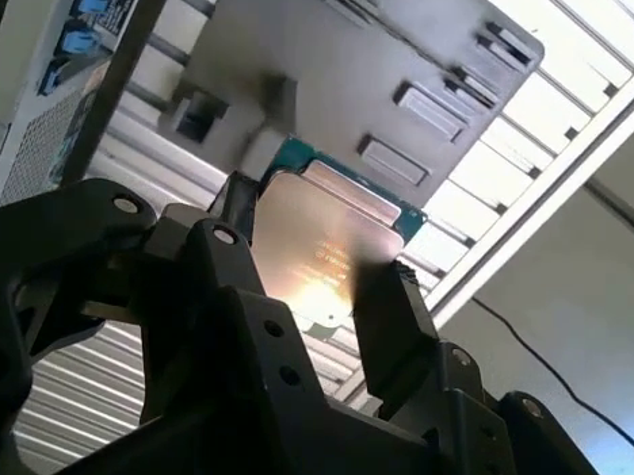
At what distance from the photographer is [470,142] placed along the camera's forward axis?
0.426m

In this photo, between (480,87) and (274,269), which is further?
(480,87)

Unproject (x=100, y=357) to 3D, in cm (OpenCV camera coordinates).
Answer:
(-21.9, 12.2, 53.1)

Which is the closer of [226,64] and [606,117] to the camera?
[226,64]

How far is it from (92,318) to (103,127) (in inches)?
13.43

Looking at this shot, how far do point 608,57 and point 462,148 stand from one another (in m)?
0.123

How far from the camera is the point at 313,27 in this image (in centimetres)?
38.2

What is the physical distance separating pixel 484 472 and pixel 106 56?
362mm

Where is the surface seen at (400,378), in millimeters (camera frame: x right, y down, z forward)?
(20, 33, 126)

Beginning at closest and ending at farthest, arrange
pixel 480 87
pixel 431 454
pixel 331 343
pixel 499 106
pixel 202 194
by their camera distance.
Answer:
pixel 431 454, pixel 480 87, pixel 499 106, pixel 202 194, pixel 331 343

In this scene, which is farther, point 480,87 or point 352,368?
point 352,368

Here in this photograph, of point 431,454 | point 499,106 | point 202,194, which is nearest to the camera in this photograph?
point 431,454

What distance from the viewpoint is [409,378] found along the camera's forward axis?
0.123 meters

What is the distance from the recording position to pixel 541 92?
0.418 meters

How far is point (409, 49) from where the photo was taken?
392 millimetres

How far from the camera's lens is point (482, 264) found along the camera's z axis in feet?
1.610

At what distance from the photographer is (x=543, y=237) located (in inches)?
57.37

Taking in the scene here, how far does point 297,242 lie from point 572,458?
8.0cm

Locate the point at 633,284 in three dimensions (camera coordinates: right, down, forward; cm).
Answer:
(90.8, 13.7, 154.9)

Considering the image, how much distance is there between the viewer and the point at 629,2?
1.281ft

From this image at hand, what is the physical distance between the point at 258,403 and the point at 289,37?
0.354 metres

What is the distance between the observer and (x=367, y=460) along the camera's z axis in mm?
77
